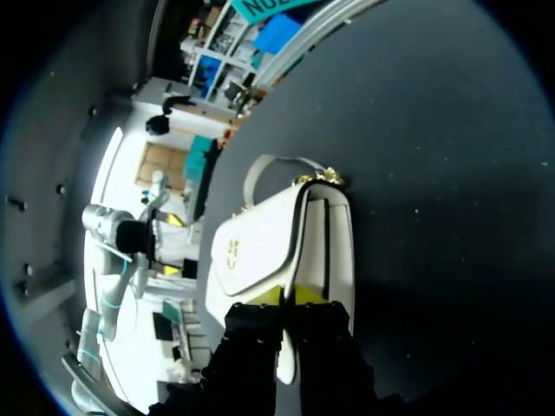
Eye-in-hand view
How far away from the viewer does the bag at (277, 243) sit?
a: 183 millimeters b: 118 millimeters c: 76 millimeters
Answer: b: 118 millimeters
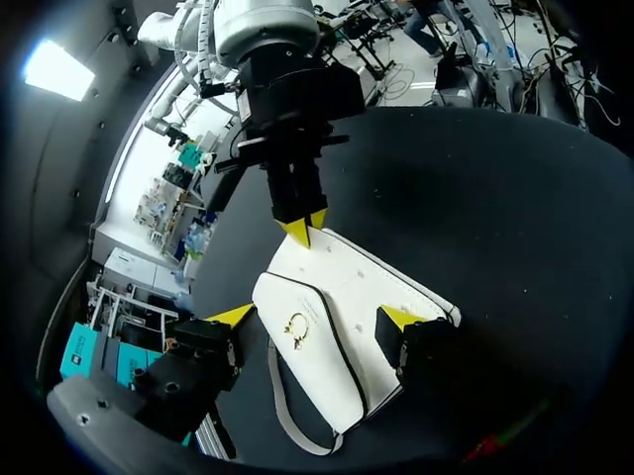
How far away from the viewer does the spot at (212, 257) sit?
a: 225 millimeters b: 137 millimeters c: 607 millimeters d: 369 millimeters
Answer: c: 607 millimeters
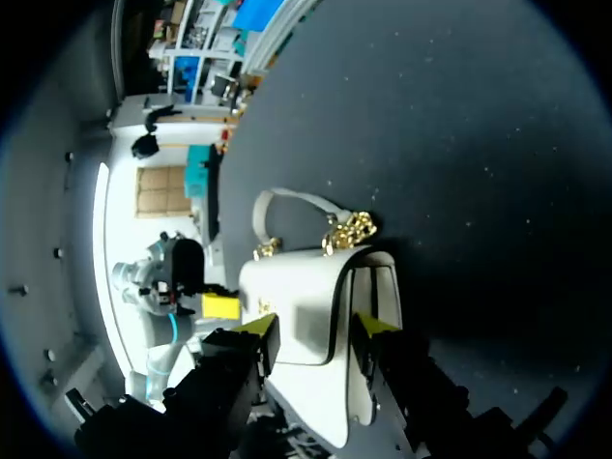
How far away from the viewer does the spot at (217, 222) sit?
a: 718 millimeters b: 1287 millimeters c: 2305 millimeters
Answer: b: 1287 millimeters
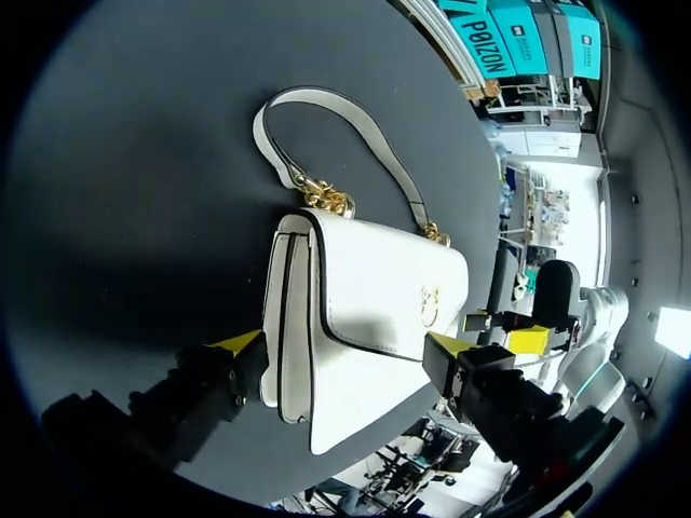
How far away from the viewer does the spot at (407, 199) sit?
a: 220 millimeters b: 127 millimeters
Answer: a: 220 millimeters
